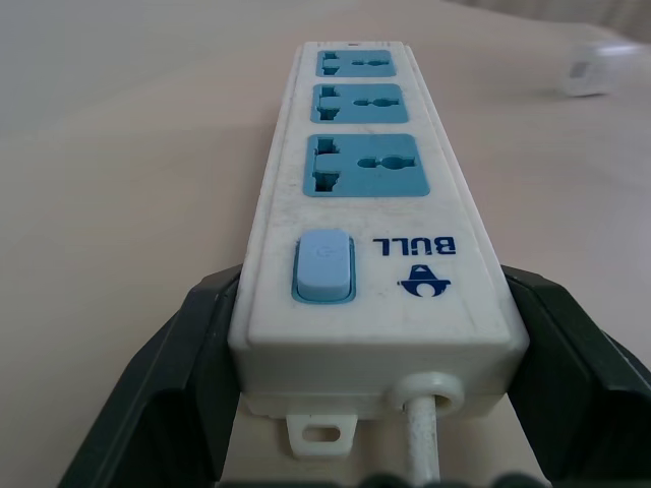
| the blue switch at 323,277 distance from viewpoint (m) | 0.08 |
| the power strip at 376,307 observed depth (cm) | 8 |
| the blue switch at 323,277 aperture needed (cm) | 1 |
